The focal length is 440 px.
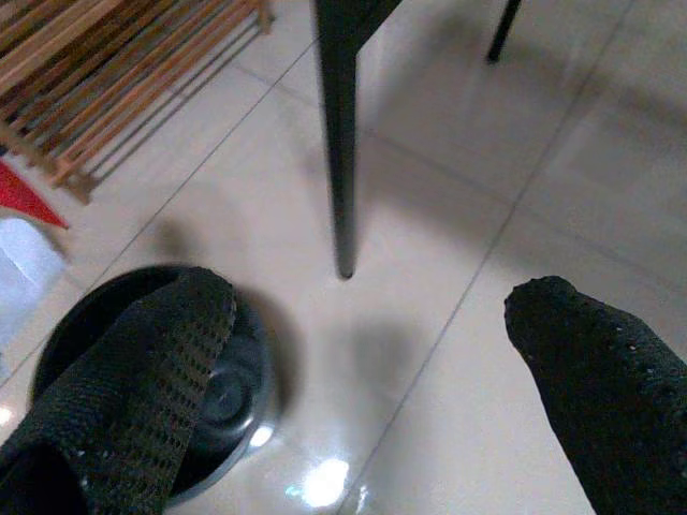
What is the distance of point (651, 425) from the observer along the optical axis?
6.1cm

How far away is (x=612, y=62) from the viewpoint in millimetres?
882

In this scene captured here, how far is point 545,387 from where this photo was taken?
3.42 inches

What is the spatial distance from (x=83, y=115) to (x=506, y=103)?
0.829 meters

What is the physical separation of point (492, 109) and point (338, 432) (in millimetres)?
674

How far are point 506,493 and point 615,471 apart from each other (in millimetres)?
676

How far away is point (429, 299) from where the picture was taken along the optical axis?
0.743 meters

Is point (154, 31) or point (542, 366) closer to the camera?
point (542, 366)

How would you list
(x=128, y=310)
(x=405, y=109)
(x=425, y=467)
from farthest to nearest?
1. (x=405, y=109)
2. (x=425, y=467)
3. (x=128, y=310)

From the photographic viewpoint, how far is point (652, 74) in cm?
86.8

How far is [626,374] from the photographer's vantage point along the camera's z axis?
6.7cm

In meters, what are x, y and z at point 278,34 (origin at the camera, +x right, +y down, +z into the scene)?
(-0.140, -0.486, 0.962)

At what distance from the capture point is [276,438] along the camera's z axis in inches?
26.92

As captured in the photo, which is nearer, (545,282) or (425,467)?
(545,282)

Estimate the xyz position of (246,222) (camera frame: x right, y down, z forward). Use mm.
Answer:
(-179, -58, 816)

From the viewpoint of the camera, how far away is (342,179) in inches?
20.07

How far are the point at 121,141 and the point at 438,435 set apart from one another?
0.822 metres

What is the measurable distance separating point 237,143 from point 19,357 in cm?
54.4

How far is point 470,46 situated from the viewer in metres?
0.916

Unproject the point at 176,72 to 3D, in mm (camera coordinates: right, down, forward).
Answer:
(-341, -374, 894)

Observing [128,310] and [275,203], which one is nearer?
[128,310]

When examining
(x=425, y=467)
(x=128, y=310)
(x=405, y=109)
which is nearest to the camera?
(x=128, y=310)

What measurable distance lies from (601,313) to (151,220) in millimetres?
857
